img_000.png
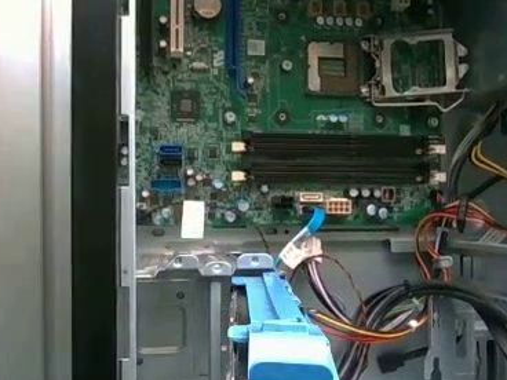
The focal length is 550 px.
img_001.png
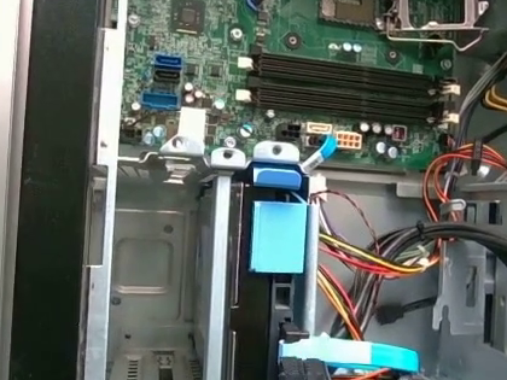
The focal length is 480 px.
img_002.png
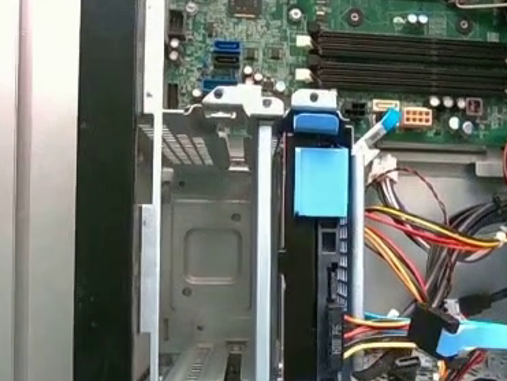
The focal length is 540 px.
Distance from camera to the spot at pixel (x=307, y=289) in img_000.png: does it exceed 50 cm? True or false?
False
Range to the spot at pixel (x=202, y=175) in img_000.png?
The spot at pixel (x=202, y=175) in img_000.png appears at a camera distance of 39.5 cm.
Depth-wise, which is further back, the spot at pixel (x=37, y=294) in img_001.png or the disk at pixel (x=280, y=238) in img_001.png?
Between the spot at pixel (x=37, y=294) in img_001.png and the disk at pixel (x=280, y=238) in img_001.png, the more distant from the lens is the disk at pixel (x=280, y=238) in img_001.png.
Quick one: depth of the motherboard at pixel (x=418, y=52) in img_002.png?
Measured from the camera, the motherboard at pixel (x=418, y=52) in img_002.png is 34.9 cm away.
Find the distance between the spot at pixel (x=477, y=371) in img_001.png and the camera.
The distance between the lens and the spot at pixel (x=477, y=371) in img_001.png is 30.6 cm.
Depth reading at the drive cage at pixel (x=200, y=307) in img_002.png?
The camera is separated from the drive cage at pixel (x=200, y=307) in img_002.png by 35.2 cm.
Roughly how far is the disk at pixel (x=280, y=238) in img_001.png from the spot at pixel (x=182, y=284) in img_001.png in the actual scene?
The distance of the disk at pixel (x=280, y=238) in img_001.png from the spot at pixel (x=182, y=284) in img_001.png is about 16.2 cm.
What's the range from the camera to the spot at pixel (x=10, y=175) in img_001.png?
The estimated depth of the spot at pixel (x=10, y=175) in img_001.png from the camera is 30.8 cm.
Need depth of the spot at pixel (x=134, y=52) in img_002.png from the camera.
The depth of the spot at pixel (x=134, y=52) in img_002.png is 19.3 cm.
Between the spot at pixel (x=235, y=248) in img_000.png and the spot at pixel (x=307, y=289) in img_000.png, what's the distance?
The distance from the spot at pixel (x=235, y=248) in img_000.png to the spot at pixel (x=307, y=289) in img_000.png is 6.3 cm.
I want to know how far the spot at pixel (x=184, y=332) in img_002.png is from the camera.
The estimated depth of the spot at pixel (x=184, y=332) in img_002.png from the camera is 34.9 cm.
